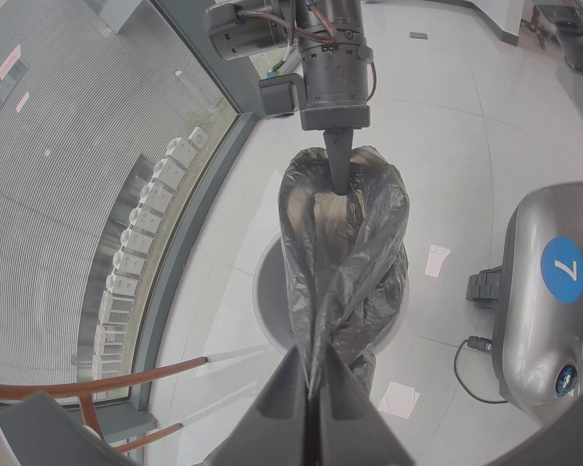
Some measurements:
Q1. How much distance separates the camera from the surface at (397, 127)? I need it in m.
A1. 0.565

Q2. Which is further off, the surface at (211, 356) or the surface at (211, 94)?
A2. surface at (211, 94)

Q3. What's the camera depth reading for the surface at (249, 392)? I need it in m.
A3. 0.449

Q4. please estimate depth for the surface at (403, 388)
I need it in m.
A4. 0.325

Q5. Camera distance of the surface at (473, 269)? I need it in m.
A5. 0.352

Q6. Is the surface at (247, 73) less than 1m from the camera? Reply YES or NO.
A6. YES

